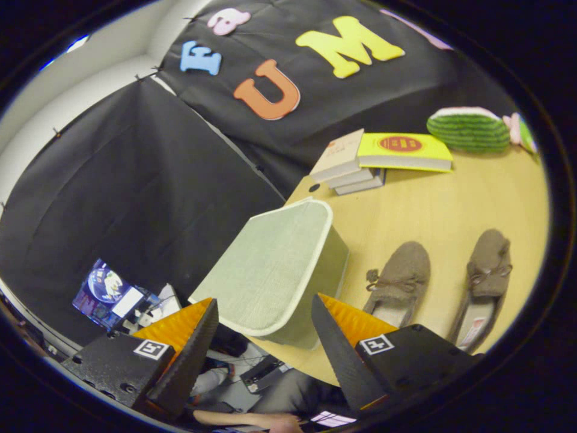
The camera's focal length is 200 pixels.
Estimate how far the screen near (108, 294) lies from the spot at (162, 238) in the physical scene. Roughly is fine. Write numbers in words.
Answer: forty-nine centimetres
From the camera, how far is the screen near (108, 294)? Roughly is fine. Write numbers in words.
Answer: fifty-six centimetres
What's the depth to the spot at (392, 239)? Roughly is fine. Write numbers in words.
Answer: thirty-eight centimetres
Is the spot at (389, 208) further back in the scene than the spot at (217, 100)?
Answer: nope
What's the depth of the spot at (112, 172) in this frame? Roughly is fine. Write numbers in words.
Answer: seventy-six centimetres
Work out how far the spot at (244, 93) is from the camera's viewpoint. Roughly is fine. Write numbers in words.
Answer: eighty centimetres
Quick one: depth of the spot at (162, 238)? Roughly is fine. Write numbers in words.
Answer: ninety-three centimetres
